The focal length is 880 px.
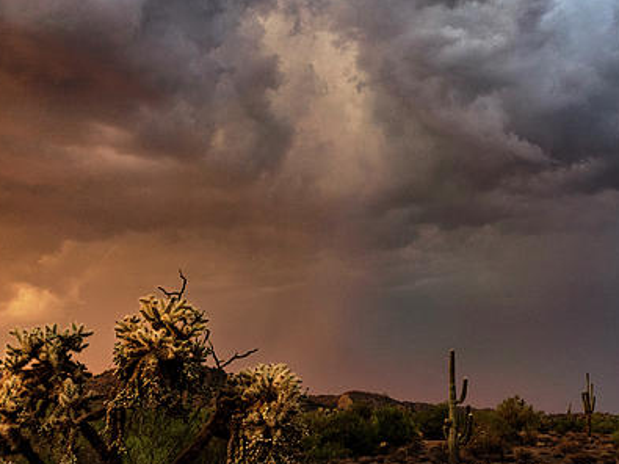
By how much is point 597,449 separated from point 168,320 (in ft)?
122

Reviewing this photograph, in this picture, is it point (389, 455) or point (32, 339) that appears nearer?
point (32, 339)

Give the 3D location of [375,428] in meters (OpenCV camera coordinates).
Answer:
(3.40, 9.90, 44.51)

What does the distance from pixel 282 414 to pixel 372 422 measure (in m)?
36.5

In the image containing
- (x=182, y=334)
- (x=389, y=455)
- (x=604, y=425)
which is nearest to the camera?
(x=182, y=334)

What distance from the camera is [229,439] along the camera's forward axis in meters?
10.1

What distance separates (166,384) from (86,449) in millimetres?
5930

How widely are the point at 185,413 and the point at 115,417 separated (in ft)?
2.68

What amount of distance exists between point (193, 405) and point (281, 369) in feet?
3.39

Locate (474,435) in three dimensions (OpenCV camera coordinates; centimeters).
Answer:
(844, 1041, 4450)

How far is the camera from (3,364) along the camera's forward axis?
984 cm

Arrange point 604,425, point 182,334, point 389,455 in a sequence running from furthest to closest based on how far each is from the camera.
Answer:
point 604,425
point 389,455
point 182,334

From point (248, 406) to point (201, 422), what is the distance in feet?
21.2

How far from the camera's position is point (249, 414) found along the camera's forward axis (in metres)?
9.72

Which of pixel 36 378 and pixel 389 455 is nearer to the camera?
pixel 36 378

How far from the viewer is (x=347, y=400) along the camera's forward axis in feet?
206

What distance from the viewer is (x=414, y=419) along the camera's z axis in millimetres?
50985

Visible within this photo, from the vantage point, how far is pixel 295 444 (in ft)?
33.0

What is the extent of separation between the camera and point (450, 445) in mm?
27208

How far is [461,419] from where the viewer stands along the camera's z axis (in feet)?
148

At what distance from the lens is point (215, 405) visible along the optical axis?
32.8ft

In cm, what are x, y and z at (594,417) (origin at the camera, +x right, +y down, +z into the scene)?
(2182, 1436, 6531)
